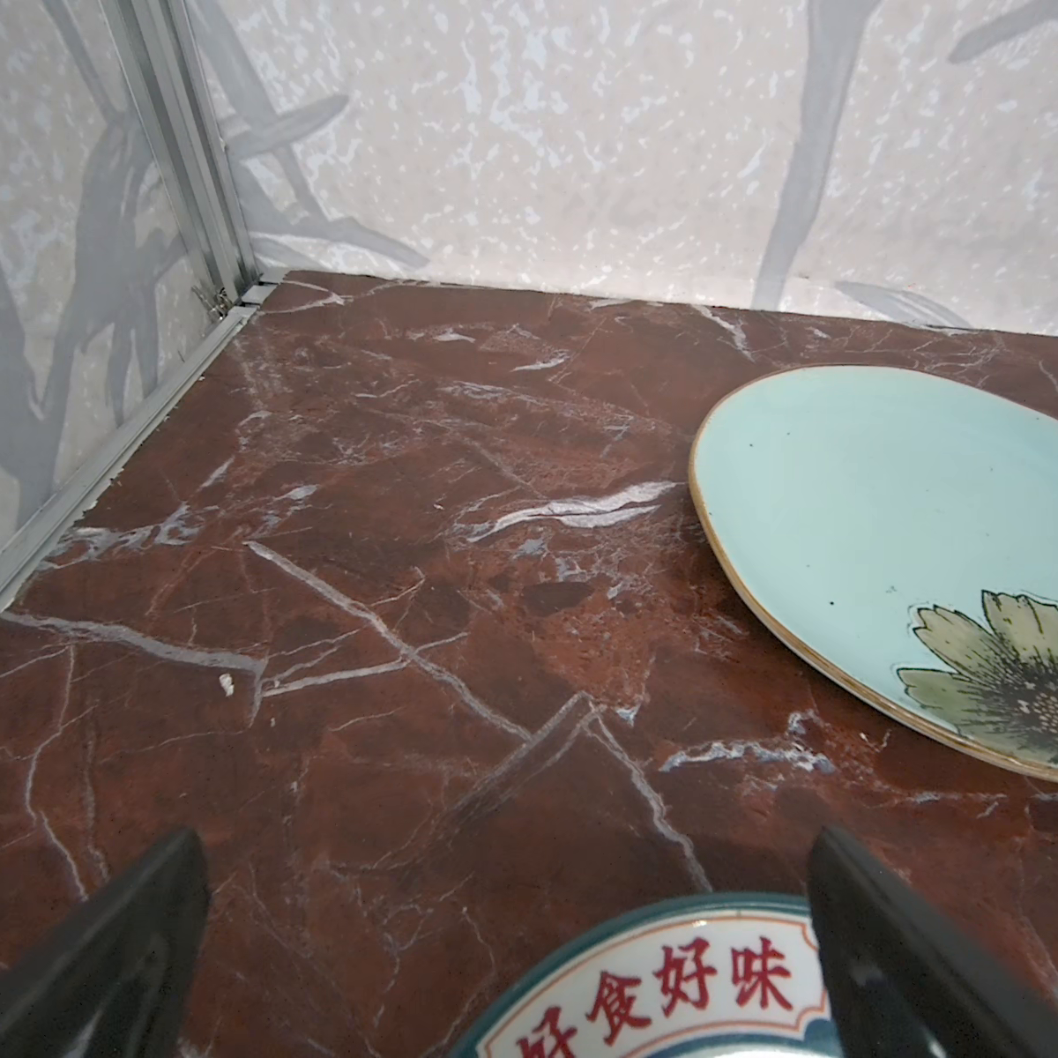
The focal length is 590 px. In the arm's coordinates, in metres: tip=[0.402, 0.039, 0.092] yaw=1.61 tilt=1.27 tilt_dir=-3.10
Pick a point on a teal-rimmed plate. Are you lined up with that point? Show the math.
Teal-rimmed plate: at (696, 975)
Spot straight below the gripper: (507, 988)
Offset right in the image: about 0.044 m
Offset up in the image: about -0.002 m
Image right, in the arm's axes = (cos(yaw), sin(yaw)) = (cos(1.61), sin(1.61)) = (-0.039, 0.999)
Image up, in the arm's axes = (-sin(yaw), cos(yaw)) = (-0.999, -0.039)
Move = offset right * image right + offset up * image up = 0.044 * (-0.039, 0.999) + (-0.002) * (-0.999, -0.039) = (0.000, 0.044) m
New position = tip + move = (0.402, 0.039) + (0.000, 0.044) = (0.402, 0.083) m
Length of the move = sqrt(0.000^2 + 0.044^2) = 0.044 m
Lined up (within 0.02 m)? 0.044 >= 0.02, so no
